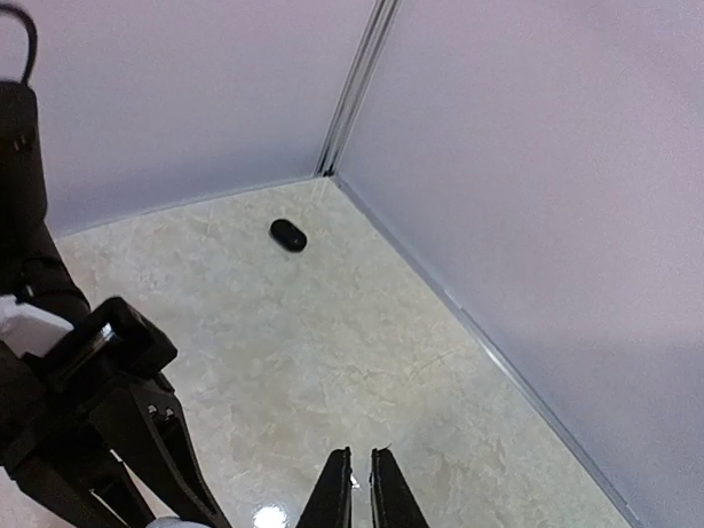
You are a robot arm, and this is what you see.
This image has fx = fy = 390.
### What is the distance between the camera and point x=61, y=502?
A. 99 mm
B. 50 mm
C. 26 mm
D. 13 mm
A

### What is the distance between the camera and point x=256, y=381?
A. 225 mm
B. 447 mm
B

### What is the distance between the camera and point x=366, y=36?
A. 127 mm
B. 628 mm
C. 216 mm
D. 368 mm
B

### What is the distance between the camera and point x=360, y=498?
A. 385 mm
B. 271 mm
A

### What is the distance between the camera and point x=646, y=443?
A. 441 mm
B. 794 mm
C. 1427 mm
A

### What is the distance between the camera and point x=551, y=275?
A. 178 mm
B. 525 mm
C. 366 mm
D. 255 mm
B

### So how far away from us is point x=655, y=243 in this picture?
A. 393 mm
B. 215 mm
A

